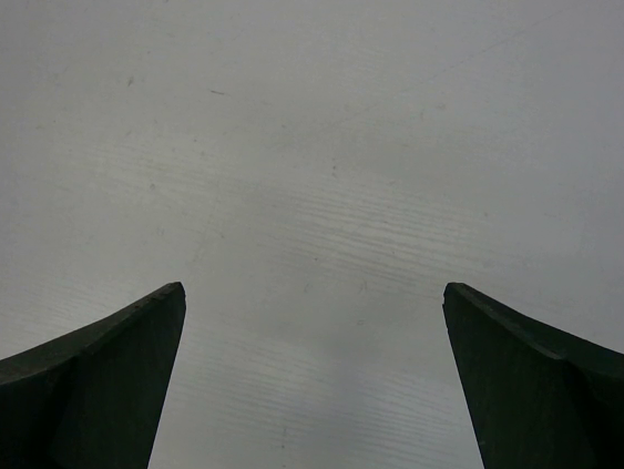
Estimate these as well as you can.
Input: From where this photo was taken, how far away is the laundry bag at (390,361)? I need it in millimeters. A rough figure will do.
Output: This photo doesn't show any laundry bag.
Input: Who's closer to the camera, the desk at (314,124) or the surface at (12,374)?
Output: The surface at (12,374) is closer to the camera.
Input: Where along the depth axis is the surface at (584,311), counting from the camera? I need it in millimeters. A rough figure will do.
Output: It's roughly 259 mm from the lens.
